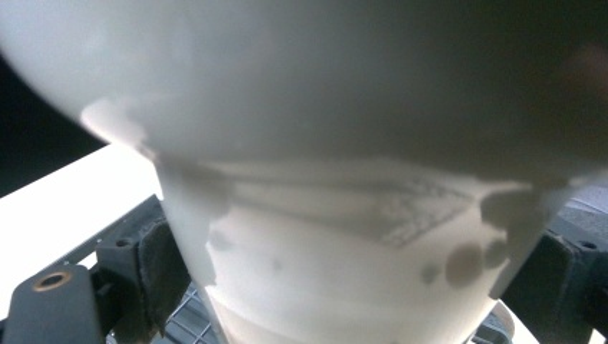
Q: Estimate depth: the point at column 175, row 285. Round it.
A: 0.08 m
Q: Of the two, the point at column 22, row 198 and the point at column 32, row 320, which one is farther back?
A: the point at column 22, row 198
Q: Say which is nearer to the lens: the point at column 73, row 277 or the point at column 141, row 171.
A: the point at column 73, row 277
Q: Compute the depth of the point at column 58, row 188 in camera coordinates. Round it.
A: 0.42 m
